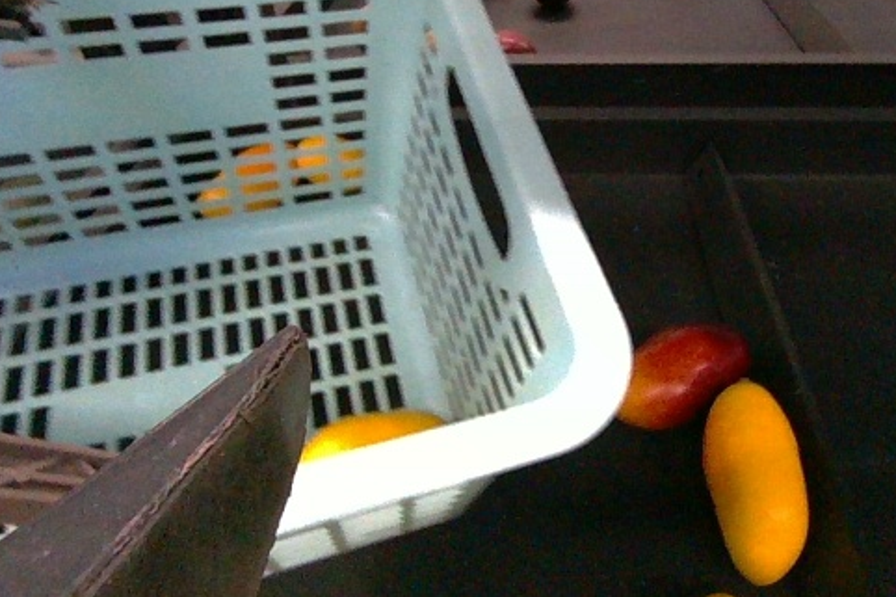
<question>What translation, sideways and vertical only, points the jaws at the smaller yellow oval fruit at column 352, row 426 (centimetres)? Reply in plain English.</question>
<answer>The planar move that aligns the end effector with the smaller yellow oval fruit at column 352, row 426 is 10.8 cm left and 21.4 cm down.</answer>
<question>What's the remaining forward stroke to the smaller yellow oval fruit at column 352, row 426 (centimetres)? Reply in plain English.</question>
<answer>The approach-axis offset between the TCP and the smaller yellow oval fruit at column 352, row 426 is 18.3 cm.</answer>
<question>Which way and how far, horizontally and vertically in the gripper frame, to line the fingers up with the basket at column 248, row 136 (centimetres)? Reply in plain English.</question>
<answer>The sideways and vertical offset from the gripper's axis to the basket at column 248, row 136 is 19.3 cm left and 12.4 cm down.</answer>
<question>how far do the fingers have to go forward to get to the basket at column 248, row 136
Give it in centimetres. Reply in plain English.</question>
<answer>The fingertips would draw even with the basket at column 248, row 136 after a forward move of 32.6 cm.</answer>
